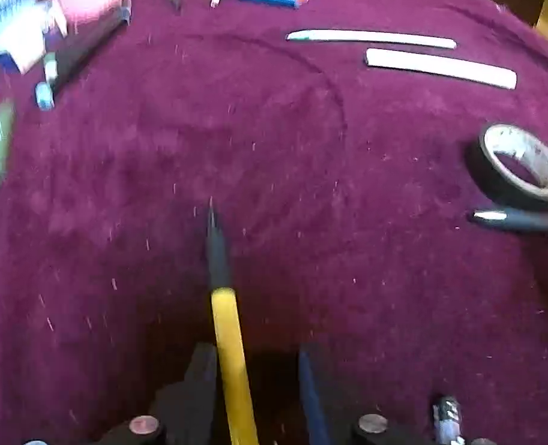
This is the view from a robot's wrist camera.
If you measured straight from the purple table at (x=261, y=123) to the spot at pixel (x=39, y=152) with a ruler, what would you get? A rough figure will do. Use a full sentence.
The purple table at (x=261, y=123) and the spot at pixel (x=39, y=152) are 141 millimetres apart.

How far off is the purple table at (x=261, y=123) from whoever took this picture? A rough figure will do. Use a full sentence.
The purple table at (x=261, y=123) has a depth from the camera of 202 millimetres.

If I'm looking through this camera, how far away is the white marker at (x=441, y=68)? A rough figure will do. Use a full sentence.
The white marker at (x=441, y=68) appears at a camera distance of 241 millimetres.

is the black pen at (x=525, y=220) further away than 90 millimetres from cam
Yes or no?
Yes.

